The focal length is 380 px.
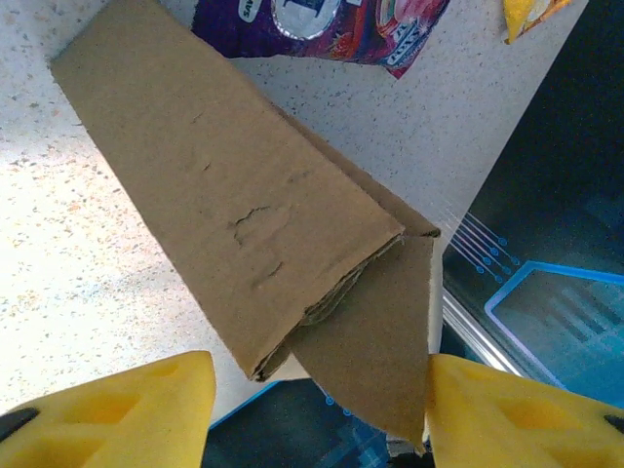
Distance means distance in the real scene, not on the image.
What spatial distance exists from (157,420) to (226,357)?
0.495 metres

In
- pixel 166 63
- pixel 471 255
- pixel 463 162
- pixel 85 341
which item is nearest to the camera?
pixel 166 63

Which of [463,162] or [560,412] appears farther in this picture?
[463,162]

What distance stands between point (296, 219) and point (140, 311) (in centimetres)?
28.0

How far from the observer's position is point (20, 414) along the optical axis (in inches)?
2.45

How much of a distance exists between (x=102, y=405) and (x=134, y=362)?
14.01 inches

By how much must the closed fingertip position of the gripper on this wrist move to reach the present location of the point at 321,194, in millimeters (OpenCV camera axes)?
(1, -44, 4)

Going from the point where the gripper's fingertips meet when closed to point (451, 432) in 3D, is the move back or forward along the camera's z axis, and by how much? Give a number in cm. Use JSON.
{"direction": "back", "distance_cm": 2.0}

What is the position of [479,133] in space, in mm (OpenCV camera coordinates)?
(219, -131, 494)

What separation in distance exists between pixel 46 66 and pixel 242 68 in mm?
96

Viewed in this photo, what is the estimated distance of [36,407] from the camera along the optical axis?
2.54 inches

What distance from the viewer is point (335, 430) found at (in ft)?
2.617

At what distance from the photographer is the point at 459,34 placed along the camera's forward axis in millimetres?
316

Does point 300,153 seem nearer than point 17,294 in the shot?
Yes

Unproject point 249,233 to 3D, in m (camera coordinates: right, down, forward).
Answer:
(-0.017, 0.000, 0.101)

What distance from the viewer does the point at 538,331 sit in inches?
29.04

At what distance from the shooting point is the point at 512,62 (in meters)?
0.407

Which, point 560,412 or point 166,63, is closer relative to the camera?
point 560,412

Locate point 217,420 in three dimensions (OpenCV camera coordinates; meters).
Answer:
(-0.188, 0.375, 0.756)

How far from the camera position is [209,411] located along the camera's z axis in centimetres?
9.0

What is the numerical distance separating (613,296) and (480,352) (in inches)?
14.25

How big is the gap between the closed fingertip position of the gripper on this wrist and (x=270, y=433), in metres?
0.808

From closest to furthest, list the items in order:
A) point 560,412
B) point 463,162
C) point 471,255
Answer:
point 560,412 < point 463,162 < point 471,255

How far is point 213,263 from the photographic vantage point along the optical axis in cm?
10.2

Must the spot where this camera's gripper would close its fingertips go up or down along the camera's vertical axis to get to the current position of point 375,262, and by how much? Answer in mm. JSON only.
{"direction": "up", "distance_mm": 27}

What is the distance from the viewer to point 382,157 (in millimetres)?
387

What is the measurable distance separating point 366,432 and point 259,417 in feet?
0.748
